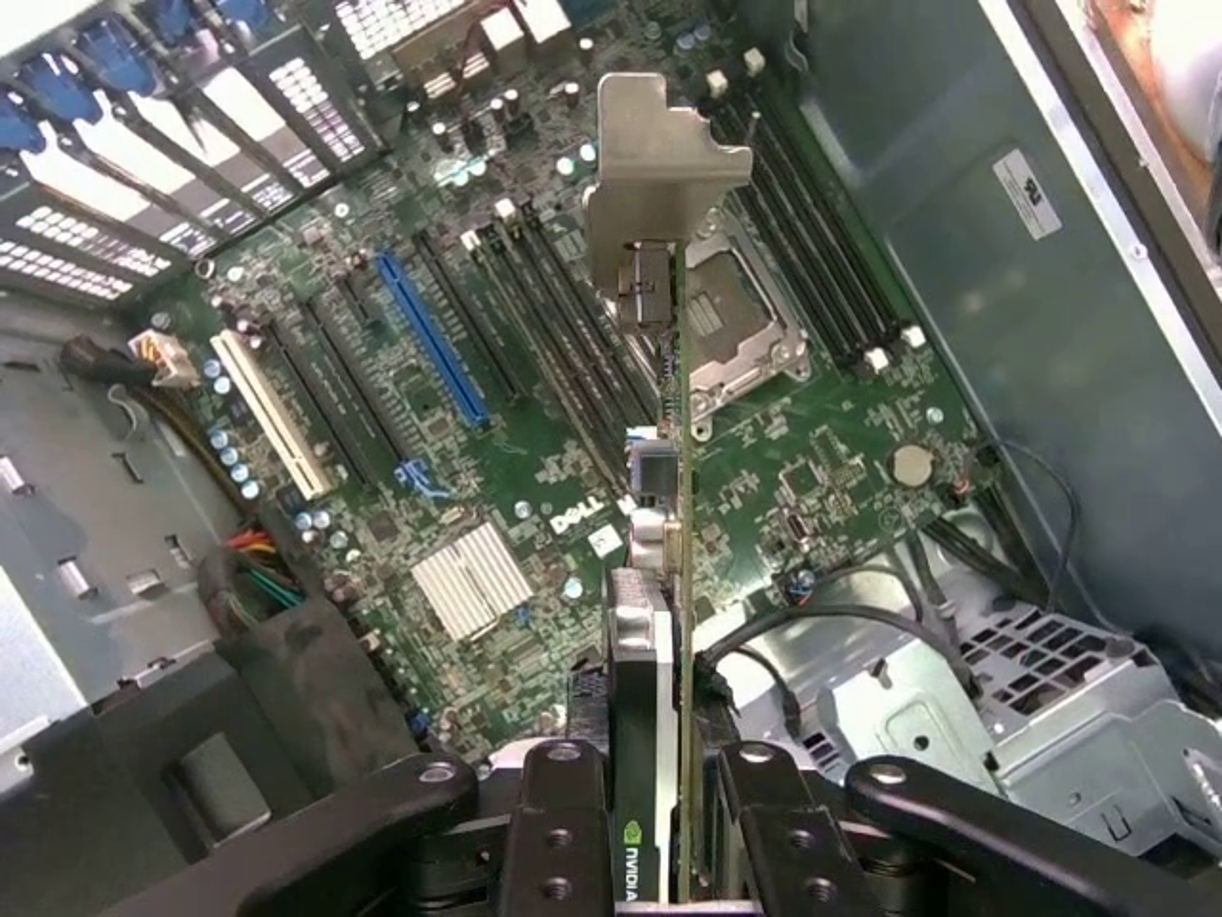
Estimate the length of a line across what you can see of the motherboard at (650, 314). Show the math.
Physical size ≈ 30.5 cm
Edges: (293, 519), (848, 202)
Apparent size = √((848 - 293)² + (519 - 202)²) = 639 px
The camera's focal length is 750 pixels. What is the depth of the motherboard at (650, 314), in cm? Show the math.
Depth = focal length × physical size / apparent size = 750 × 30.5 / 639 = 35.8 cm
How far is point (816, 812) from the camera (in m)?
0.09
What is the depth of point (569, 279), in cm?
35.5
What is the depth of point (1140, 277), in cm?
21.7
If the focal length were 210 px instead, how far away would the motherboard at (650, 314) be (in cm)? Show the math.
Depth = focal length × physical size / apparent size = 210 × 30.5 / 639 = 10.0 cm
